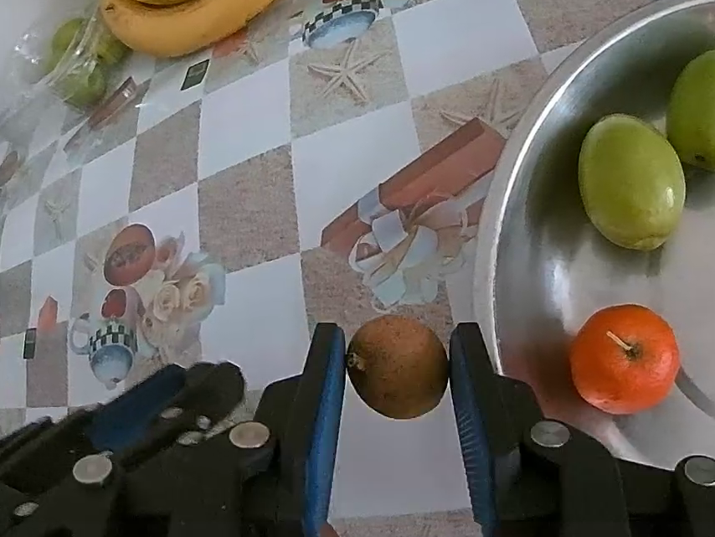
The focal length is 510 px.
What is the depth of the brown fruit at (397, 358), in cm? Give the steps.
True span ≈ 2.6 cm
Edges: (397, 314), (397, 420)
Span in the image = 420 − 314 = 106 px
Depth = focal length × true span ÷ span in the image = 510 × 2.6 ÷ 106 = 12.5 cm
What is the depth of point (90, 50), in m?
0.348
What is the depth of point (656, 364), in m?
0.139
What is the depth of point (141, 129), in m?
0.333
